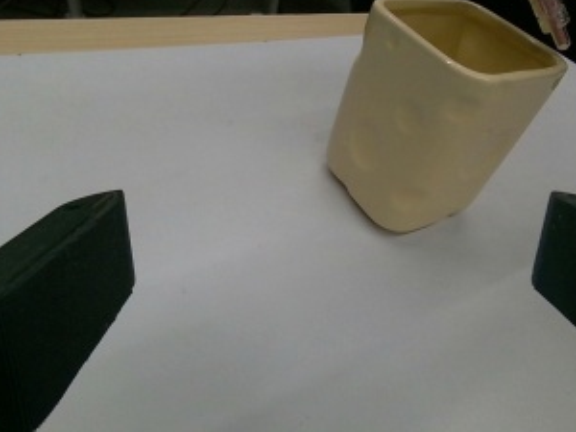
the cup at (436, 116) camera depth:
7.6 inches
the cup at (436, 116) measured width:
3.9 inches
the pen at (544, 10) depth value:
6.9 inches
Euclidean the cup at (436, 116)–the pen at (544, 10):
2.4 inches
